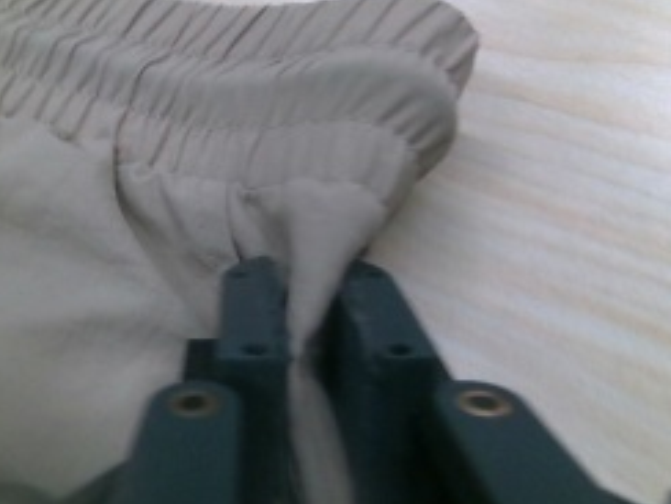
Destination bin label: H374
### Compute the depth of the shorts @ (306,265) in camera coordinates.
approximately 9.5 cm

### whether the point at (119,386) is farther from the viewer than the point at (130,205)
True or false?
false

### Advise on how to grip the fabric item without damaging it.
Pinch a fold of the fabric gently near the gathered band and lift slowly so it doesn't snag or stretch.

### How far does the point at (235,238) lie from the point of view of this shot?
approximately 10.6 cm

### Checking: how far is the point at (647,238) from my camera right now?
approximately 13.4 cm

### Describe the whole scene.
A greyish-tan piece of fabric with a gathered elastic band lies on a pale wood-grain surface. Two dark gripper fingers reach in from the bottom, with a fold of the fabric between them.

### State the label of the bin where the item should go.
The item should go in the bin labelled H374.

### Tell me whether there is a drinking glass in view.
No, there isn't one.

